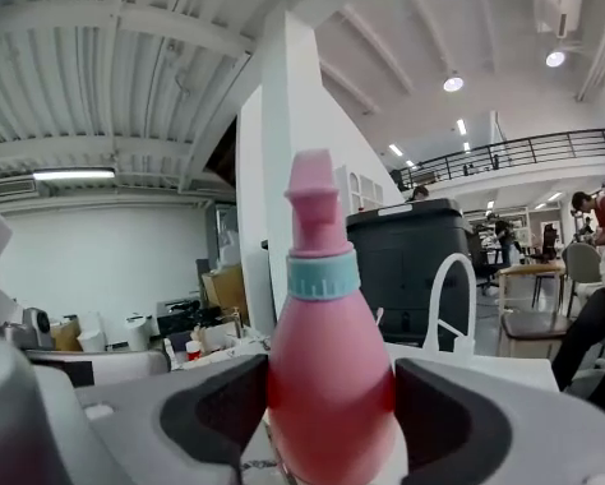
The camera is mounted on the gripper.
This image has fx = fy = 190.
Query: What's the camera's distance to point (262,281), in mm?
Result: Depth: 1572 millimeters.
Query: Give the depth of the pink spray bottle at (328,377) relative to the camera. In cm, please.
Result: Looks like 6.1 centimeters.
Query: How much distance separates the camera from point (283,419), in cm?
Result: Approximately 6.7 centimeters.
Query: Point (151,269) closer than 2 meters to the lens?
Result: no
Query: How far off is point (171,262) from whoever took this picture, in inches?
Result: About 128.3 inches from the camera.
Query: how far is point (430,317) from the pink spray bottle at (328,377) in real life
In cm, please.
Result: Close to 33.7 centimeters.
